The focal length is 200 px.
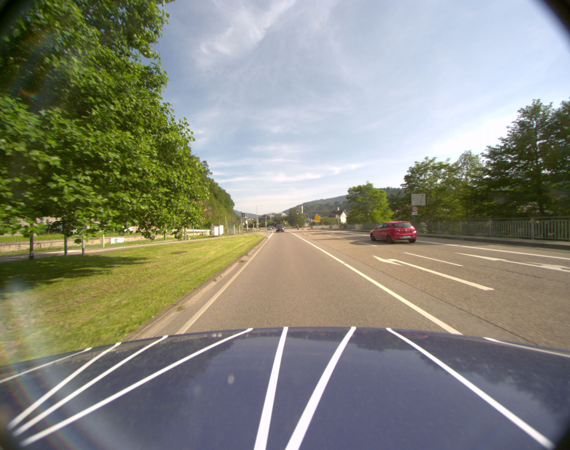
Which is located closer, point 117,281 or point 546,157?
point 117,281

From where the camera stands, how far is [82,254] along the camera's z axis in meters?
11.4

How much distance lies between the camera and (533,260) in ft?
23.3

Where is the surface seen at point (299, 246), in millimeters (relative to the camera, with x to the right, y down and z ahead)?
(1036, 1475, 15452)

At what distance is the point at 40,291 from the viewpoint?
562 cm

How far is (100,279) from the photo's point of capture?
697 centimetres

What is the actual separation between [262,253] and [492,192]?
2339 cm

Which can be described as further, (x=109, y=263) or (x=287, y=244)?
(x=287, y=244)

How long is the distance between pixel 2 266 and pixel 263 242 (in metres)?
15.8

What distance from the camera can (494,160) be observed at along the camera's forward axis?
18606 mm

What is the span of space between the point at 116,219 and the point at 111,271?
4.74 m

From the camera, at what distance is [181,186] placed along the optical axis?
7.11 metres

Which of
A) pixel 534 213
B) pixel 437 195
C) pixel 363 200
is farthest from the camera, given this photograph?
pixel 363 200

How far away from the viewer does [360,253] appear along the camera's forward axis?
10609 millimetres

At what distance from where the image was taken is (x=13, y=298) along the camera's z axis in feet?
17.1

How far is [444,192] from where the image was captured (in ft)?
78.6

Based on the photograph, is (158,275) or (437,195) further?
(437,195)

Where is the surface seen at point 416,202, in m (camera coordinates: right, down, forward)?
(13.80, -2.58, 21.16)

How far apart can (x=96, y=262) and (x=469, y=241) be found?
21.6m

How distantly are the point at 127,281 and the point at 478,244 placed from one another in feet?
58.1

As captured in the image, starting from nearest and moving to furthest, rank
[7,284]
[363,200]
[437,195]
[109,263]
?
[7,284], [109,263], [437,195], [363,200]

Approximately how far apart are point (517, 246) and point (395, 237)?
17.7 ft

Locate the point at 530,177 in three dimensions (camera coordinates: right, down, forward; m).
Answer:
(18.78, -3.84, 15.41)
